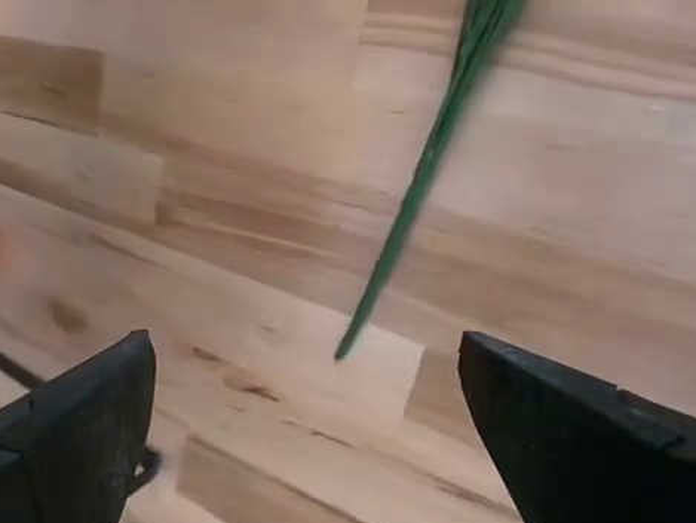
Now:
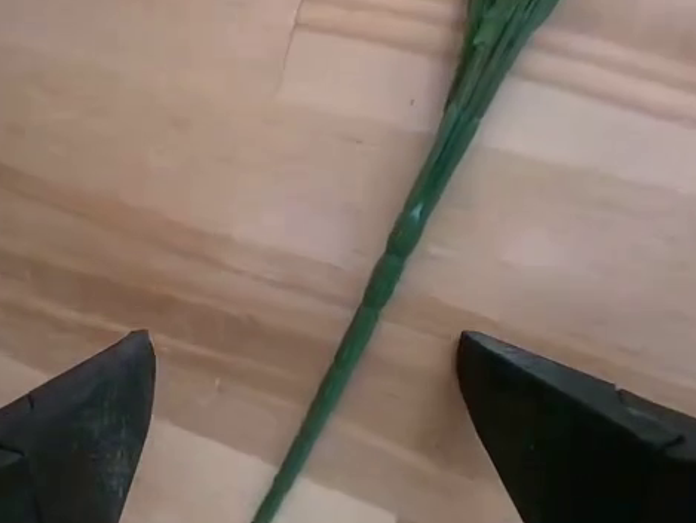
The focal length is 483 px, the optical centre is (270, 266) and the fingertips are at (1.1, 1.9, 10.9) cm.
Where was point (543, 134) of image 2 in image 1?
[515, 101]
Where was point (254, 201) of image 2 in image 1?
[337, 154]
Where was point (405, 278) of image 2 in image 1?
[426, 198]
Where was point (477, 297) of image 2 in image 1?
[472, 208]
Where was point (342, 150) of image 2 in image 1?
[389, 119]
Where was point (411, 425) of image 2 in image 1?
[430, 289]
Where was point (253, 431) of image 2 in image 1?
[336, 295]
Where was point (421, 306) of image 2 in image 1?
[436, 215]
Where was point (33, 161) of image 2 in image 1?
[206, 137]
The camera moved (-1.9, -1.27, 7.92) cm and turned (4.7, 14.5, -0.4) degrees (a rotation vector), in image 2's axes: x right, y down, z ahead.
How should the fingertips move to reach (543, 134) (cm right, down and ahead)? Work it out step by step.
Same point in image 1: (515, 101)
Lens distortion: small
Without the rotation = (515, 101) rotated by (-4.7, -14.5, 0.4) degrees = (373, 157)
Parallax in x = 373 − 543 = -170 px
Pixels from centre = 373 − 270 = 103 px
Depth = (focal length × move right − pixels from centre × move ahead) / parallax = (483 × (-1.9) − 103 × 7.92) / (-170) = (-917.7 − 815.76) / (-170) = -1733.46 / (-170) = 10.2 cm
Right of the camera = (x − centre x) × depth / focal length = (543 − 270) × 10.2 / 483 = 5.8 cm
Down from the camera = (y − centre y) × depth / focal length = (134 − 266) × 10.2 / 483 = -2.8 cm
From the fingertips = (right, down, depth) − fingertips = (5.8, -2.8, 10.2) − (1.1, 1.9, 10.9) = (4.7, -4.7, -0.7) cm
Is that point where the fingertips would close? no
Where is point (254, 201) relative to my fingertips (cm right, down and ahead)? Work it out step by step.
Same point in image 1: (337, 154)
Lens distortion: small
Without the rotation = (337, 154) rotated by (-4.7, -14.5, 0.4) degrees = (215, 196)
Parallax in x = 215 − 254 = -39 px
Pixels from centre = 215 − 270 = -55 px
Depth = (focal length × move right − pixels from centre × move ahead) / parallax = (483 × (-1.9) − (-55) × 7.92) / (-39) = (-917.7 − (-435.6)) / (-39) = -482.1 / (-39) = 12.4 cm
Right of the camera = (x − centre x) × depth / focal length = (254 − 270) × 12.4 / 483 = -0.4 cm
Down from the camera = (y − centre y) × depth / focal length = (201 − 266) × 12.4 / 483 = -1.7 cm
From the fingertips = (right, down, depth) − fingertips = (-0.4, -1.7, 12.4) − (1.1, 1.9, 10.9) = (-1.5, -3.6, 1.5) cm
Is that point where the fingertips would close? no
